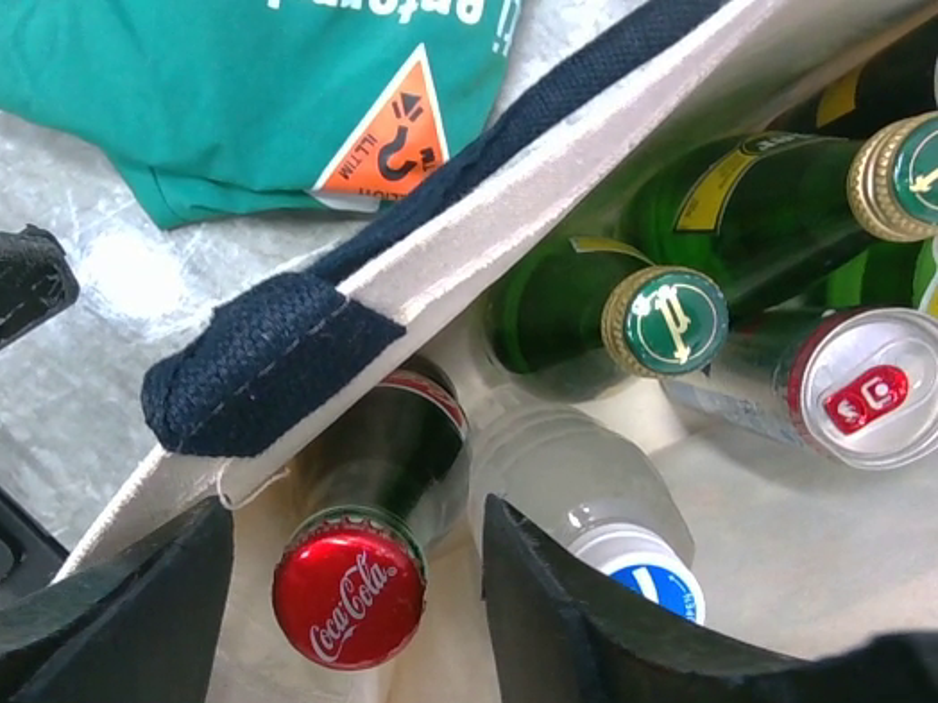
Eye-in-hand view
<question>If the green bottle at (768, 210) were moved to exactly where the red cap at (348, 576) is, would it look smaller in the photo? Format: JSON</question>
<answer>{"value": "no"}</answer>
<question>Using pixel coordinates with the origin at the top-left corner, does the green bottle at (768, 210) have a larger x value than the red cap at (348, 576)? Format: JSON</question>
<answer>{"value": "yes"}</answer>
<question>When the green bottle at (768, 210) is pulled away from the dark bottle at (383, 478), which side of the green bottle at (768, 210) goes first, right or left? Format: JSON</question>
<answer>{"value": "right"}</answer>
